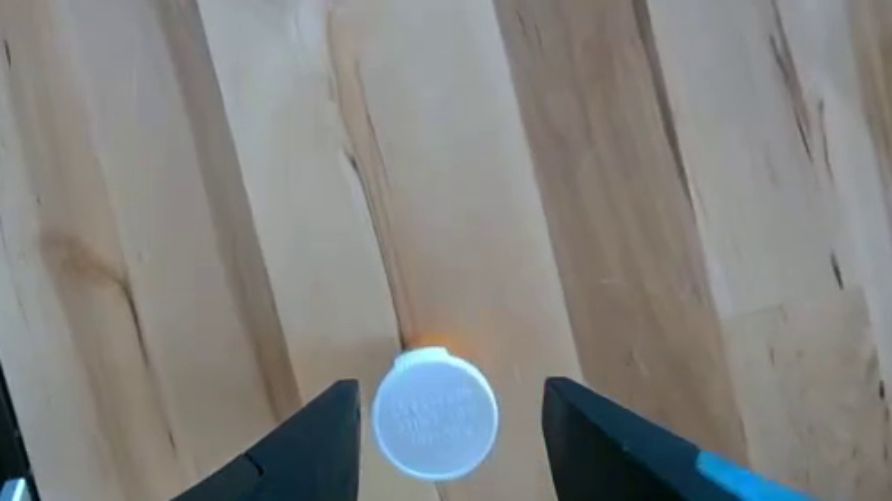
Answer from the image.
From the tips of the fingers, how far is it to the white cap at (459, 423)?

0.9 centimetres

